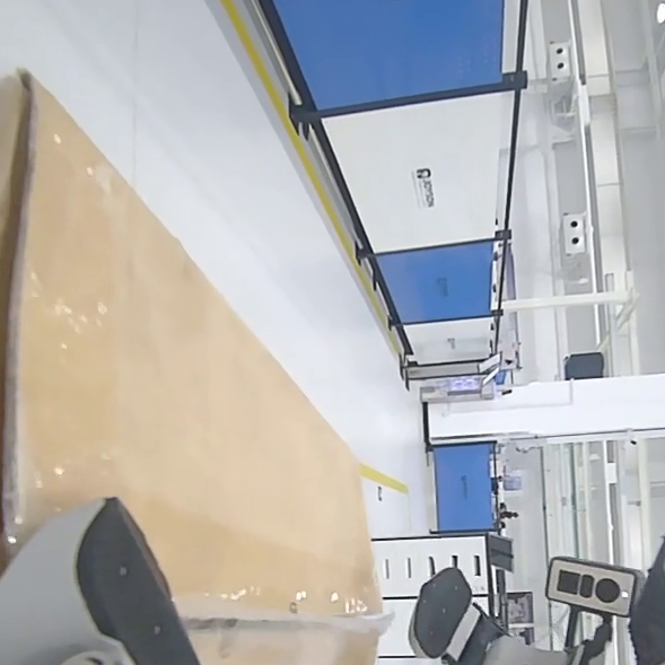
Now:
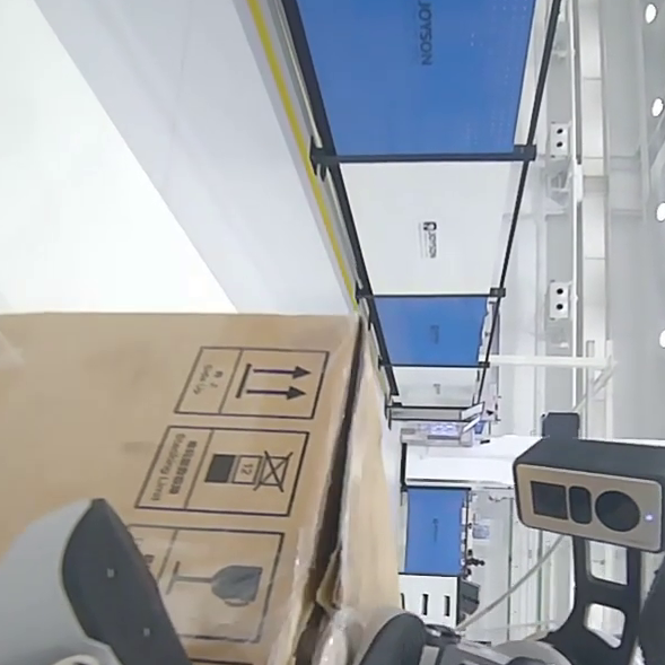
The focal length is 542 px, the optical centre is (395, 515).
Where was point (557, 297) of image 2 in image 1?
[571, 231]
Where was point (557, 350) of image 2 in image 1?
[576, 287]
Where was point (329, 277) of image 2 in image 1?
[325, 241]
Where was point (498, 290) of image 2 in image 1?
[503, 233]
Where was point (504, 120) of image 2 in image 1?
[488, 48]
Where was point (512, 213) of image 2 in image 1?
[509, 148]
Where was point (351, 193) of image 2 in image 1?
[338, 149]
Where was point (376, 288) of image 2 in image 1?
[376, 246]
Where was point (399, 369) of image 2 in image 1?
[410, 328]
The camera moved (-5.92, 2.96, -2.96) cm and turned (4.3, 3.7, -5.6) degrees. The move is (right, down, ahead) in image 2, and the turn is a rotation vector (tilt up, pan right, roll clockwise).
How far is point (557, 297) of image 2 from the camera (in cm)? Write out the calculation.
Same point in image 1: (571, 231)
Lens distortion: small
With the camera's turn undone = (571, 231) rotated by (-4.3, -3.7, 5.6) degrees = (551, 301)
Disparity in x = 551 - 557 = -6 px, too small to triangulate
Depth ≈ 573.0 cm
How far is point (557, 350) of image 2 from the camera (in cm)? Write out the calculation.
Same point in image 1: (576, 287)
Lens distortion: small
With the camera's turn undone = (576, 287) rotated by (-4.3, -3.7, 5.6) degrees = (552, 353)
Disparity in x = 552 - 557 = -5 px, too small to triangulate
Depth ≈ 589.7 cm
